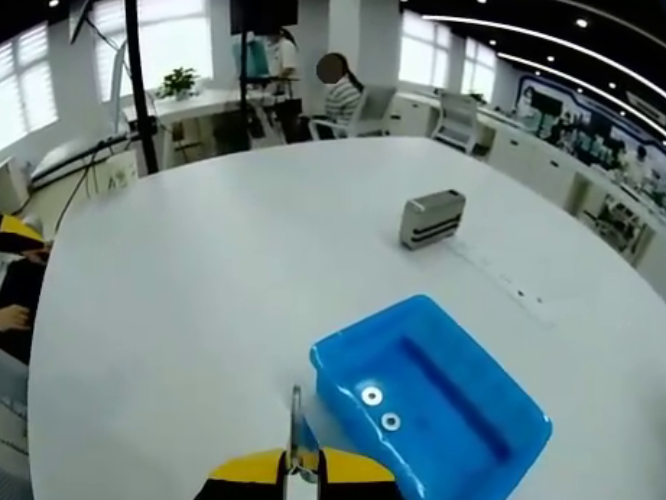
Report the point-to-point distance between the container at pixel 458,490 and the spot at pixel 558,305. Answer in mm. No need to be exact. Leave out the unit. 316
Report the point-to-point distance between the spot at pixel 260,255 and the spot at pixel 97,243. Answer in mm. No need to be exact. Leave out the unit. 276
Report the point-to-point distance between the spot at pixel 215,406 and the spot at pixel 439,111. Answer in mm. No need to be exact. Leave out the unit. 3037
